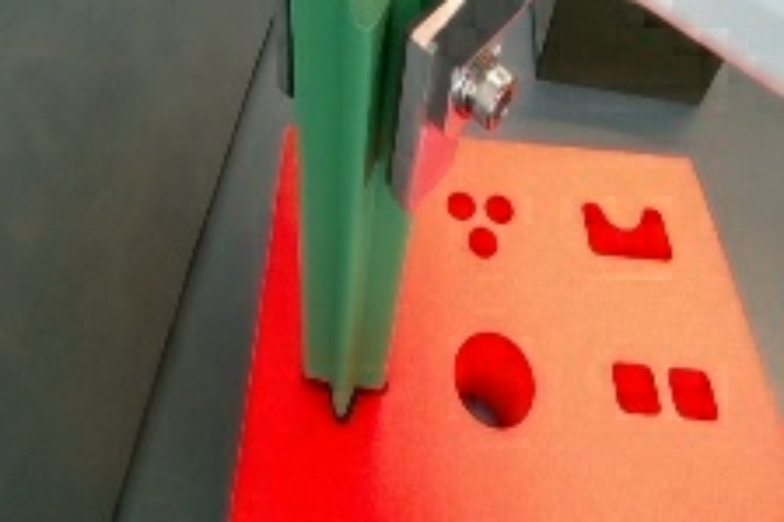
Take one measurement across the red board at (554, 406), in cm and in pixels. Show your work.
True size ≈ 22.5 cm
Endpoints: (250, 406), (771, 406)
Size in pixels = 771 - 250 = 521 px
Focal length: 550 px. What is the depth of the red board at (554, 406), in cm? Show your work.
Distance = focal length · true size / size in pixels = 550 · 22.5 / 521 = 23.8 cm
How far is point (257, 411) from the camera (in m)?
0.23
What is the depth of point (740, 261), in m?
0.33
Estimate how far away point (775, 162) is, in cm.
37.0
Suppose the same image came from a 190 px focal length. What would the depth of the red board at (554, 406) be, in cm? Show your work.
Distance = focal length · true size / size in pixels = 190 · 22.5 / 521 = 8.2 cm
